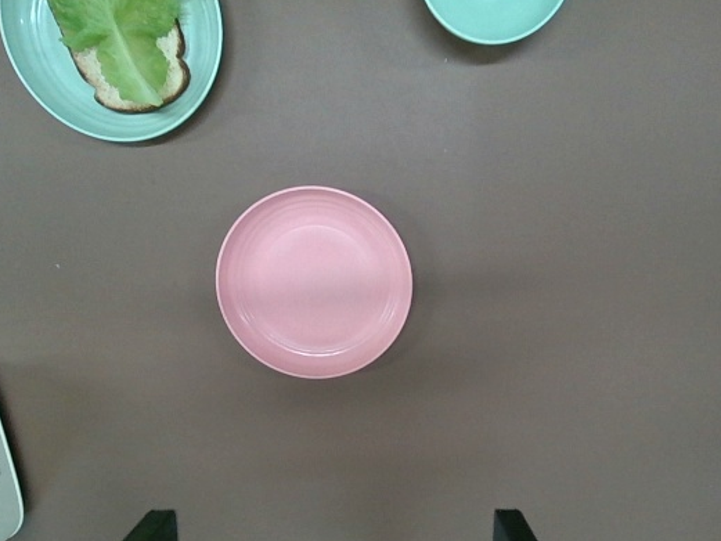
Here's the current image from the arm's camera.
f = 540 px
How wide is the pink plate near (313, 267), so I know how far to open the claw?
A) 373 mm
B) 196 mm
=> B)
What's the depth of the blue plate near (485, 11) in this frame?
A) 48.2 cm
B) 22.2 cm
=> A)
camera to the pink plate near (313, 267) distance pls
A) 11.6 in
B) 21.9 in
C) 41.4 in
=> B)
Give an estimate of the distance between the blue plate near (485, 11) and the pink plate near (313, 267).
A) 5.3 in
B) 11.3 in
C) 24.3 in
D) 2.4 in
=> B)
